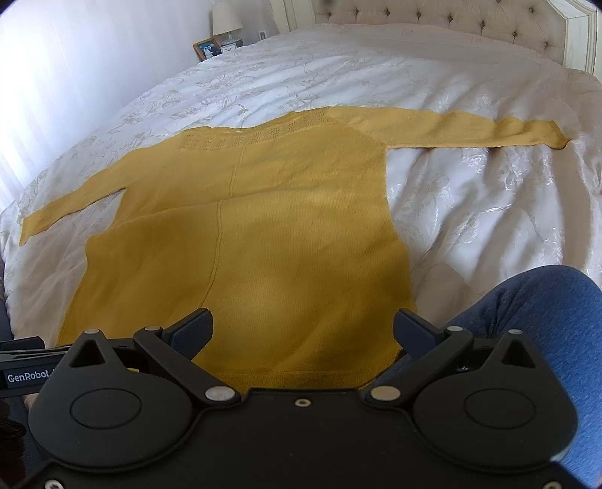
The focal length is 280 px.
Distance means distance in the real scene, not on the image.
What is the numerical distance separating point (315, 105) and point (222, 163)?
22.6 cm

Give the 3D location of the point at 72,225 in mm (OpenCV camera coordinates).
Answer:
(-400, -39, 365)

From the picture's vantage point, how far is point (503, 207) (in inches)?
10.06

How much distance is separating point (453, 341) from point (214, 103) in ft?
2.160

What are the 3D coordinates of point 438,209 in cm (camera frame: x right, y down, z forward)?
(14.2, -4.1, 27.3)

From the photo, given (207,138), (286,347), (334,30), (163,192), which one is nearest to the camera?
(286,347)

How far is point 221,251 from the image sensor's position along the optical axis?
10.53 inches

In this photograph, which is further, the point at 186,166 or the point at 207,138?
the point at 207,138

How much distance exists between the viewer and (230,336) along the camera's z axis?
212 mm

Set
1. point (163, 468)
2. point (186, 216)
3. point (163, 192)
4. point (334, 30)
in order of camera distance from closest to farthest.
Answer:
point (163, 468) → point (186, 216) → point (163, 192) → point (334, 30)

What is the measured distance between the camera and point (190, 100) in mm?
623

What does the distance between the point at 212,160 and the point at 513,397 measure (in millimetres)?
437

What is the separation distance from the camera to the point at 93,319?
23.8 cm

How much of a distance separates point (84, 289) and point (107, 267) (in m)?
0.044

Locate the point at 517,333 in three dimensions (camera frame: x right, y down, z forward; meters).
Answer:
(0.073, 0.029, 0.073)

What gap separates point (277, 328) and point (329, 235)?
0.098m

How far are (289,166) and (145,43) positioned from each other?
5.261 feet

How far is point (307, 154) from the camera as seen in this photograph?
0.357 m

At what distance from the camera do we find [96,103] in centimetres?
103.7

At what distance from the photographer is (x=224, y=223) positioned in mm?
287

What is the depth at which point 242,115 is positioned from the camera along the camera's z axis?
19.75 inches

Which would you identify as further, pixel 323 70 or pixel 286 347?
pixel 323 70

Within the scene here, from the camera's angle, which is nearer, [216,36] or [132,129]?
[132,129]
